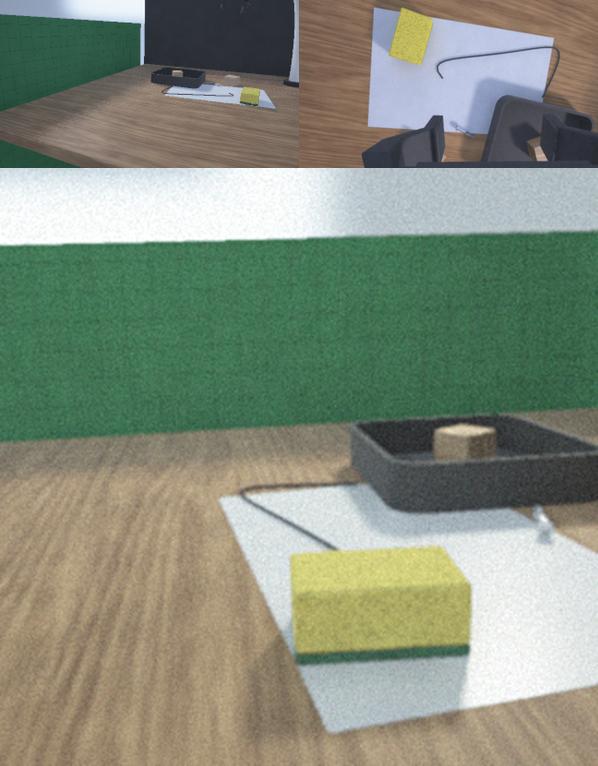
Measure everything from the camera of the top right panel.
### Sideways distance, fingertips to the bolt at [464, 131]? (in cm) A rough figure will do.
4 cm to the left

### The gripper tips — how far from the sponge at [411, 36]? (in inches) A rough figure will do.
About 11 in

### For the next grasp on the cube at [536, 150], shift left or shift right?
Right

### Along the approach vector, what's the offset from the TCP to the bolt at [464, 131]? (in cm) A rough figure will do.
About 27 cm

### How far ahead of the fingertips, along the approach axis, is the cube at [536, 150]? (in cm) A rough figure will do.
About 26 cm

